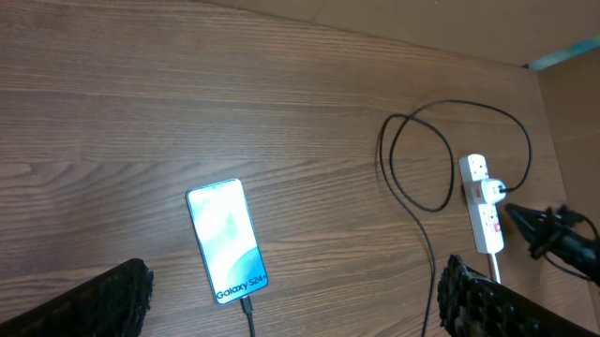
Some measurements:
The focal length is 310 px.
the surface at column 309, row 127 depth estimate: 514 millimeters
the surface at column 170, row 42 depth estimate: 439 millimeters
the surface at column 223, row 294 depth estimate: 400 millimeters
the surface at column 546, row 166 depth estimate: 816 millimeters
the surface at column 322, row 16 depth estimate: 544 millimeters
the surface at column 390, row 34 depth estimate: 625 millimeters
